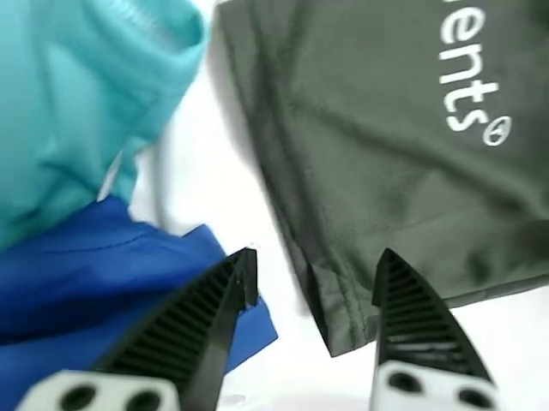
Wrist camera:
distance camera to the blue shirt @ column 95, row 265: 13.6 cm
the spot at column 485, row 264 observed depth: 18.6 cm
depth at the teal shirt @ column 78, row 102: 12.4 cm
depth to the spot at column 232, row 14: 12.7 cm
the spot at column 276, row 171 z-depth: 15.7 cm
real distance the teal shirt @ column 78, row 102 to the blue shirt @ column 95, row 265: 5.5 cm
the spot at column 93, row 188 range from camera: 13.8 cm
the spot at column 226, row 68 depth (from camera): 13.6 cm
